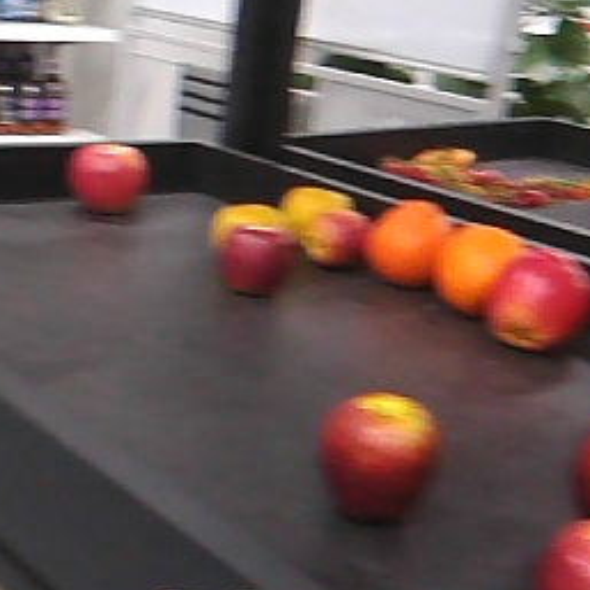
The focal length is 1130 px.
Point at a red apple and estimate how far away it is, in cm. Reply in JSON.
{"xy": [382, 437], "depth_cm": 70.8}
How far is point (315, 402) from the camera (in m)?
0.932
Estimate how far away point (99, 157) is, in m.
1.425
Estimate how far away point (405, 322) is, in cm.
116.2
